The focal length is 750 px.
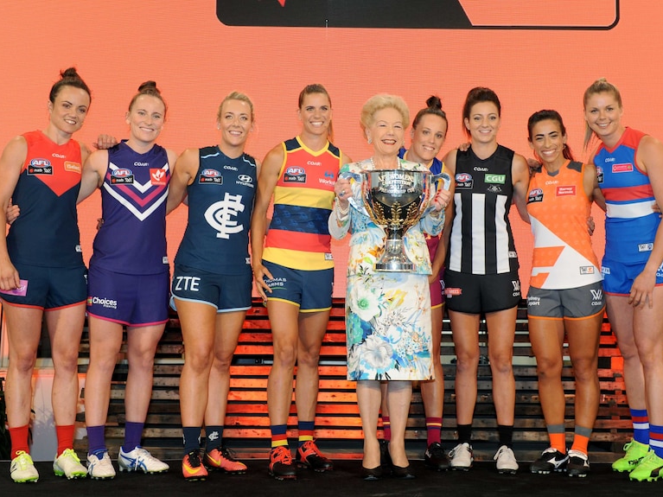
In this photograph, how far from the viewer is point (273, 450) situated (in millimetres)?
3140

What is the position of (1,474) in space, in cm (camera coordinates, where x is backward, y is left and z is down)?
(-317, 139, 95)

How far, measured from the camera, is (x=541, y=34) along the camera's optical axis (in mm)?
4737

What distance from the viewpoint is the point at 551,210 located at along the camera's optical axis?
131 inches

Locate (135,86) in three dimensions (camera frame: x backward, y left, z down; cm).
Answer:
(-468, 122, -101)

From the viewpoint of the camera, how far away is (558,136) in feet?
11.0

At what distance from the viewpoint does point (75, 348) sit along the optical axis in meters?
3.14

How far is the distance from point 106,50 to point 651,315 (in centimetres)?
348

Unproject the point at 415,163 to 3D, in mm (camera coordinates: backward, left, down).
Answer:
(-3042, -340, -344)

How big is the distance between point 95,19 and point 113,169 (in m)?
1.96

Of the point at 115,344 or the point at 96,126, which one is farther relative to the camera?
the point at 96,126

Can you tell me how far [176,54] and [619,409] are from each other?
11.2ft

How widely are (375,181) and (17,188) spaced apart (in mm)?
1496

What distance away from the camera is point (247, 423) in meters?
4.29

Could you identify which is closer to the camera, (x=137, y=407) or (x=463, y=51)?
(x=137, y=407)

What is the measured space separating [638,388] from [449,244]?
1055mm

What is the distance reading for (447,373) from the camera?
4.53 m

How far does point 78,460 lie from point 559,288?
216 cm

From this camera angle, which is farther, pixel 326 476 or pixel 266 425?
pixel 266 425

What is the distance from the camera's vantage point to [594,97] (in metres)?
3.29

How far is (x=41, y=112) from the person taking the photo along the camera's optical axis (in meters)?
4.60
